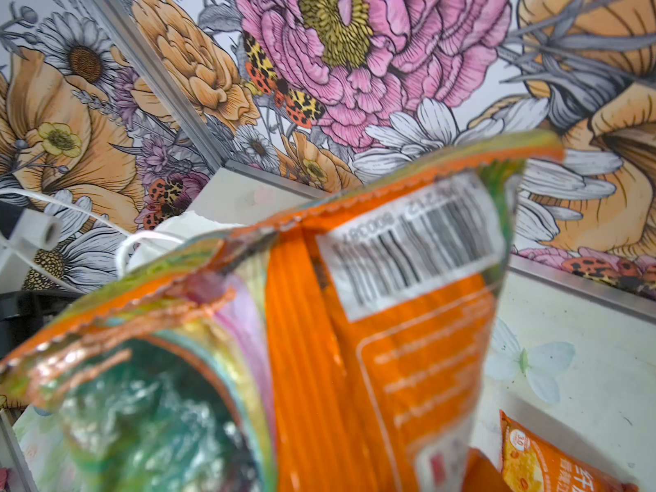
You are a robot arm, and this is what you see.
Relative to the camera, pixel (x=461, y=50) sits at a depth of 27.9 cm.
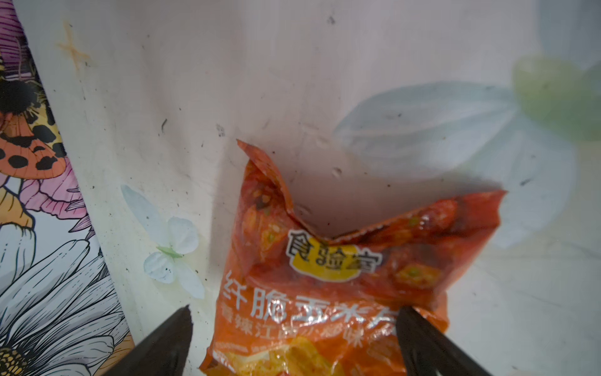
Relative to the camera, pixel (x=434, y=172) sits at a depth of 8.4 cm.
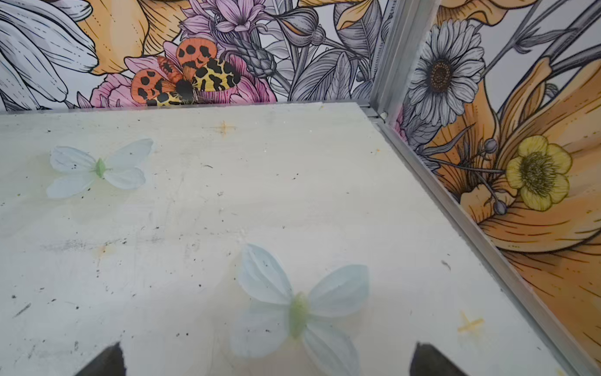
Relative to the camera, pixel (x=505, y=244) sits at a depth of 34.1 cm.
